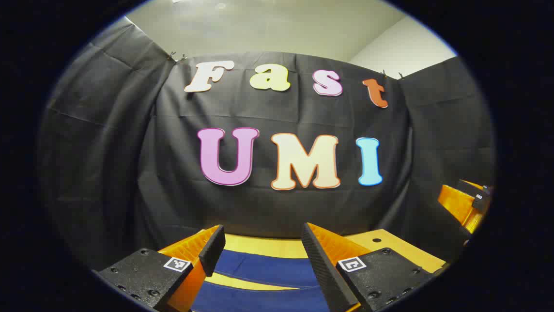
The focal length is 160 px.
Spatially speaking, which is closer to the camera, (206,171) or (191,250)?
(191,250)

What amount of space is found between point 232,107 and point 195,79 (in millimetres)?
211

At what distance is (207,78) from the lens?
0.43 meters

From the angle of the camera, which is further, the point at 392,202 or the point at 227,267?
the point at 392,202

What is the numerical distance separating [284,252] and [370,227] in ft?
1.11

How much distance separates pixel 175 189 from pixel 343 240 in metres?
0.53

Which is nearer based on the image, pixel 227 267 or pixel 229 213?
pixel 227 267

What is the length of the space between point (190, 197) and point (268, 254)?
1.053 ft

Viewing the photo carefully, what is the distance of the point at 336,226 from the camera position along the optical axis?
1.410ft

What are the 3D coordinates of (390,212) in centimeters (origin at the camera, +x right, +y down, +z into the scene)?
(42.9, 23.3, 42.8)

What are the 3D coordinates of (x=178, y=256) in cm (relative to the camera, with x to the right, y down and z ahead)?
(-6.0, 7.0, 6.2)

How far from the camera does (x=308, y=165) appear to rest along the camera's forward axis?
42.6 centimetres

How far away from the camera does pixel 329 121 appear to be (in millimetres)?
435

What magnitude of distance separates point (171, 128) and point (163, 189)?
0.25m

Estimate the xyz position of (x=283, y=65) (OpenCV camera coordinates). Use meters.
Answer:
(0.028, -0.361, 0.457)

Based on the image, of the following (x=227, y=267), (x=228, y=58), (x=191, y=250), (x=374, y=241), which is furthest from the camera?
(x=228, y=58)

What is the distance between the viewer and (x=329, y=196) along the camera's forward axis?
429 millimetres

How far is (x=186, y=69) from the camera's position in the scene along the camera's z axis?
1.457ft

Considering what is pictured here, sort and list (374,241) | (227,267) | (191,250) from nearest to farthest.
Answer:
(191,250)
(227,267)
(374,241)

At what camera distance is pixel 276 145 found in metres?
0.43

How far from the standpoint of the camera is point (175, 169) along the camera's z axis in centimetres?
43.2

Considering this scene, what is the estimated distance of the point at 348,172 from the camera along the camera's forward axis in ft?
1.41

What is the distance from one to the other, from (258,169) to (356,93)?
1.493 ft
